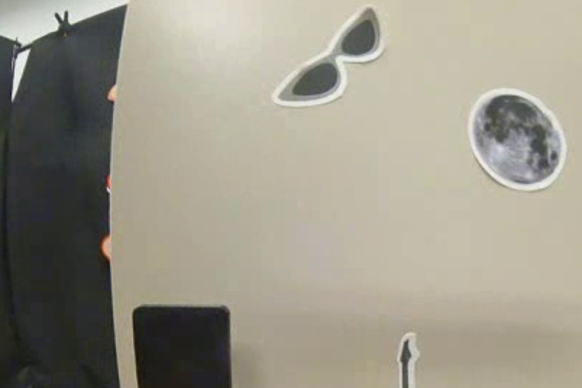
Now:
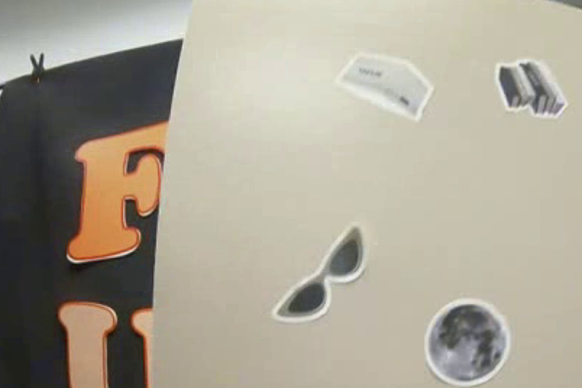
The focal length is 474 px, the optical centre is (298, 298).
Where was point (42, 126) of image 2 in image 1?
[73, 75]
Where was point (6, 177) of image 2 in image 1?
[41, 126]
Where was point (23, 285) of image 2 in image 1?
[65, 227]
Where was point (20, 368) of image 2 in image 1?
[67, 309]
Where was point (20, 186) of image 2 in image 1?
[57, 130]
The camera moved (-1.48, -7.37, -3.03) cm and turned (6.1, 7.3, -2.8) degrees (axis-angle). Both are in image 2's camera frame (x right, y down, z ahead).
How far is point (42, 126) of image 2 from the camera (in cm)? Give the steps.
Match in image 1: (73, 75)
Lens distortion: too large to triangulate
Depth ≈ 84.6 cm
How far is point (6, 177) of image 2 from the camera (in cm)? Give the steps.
Match in image 1: (41, 126)
Lens distortion: too large to triangulate
Depth ≈ 85.4 cm
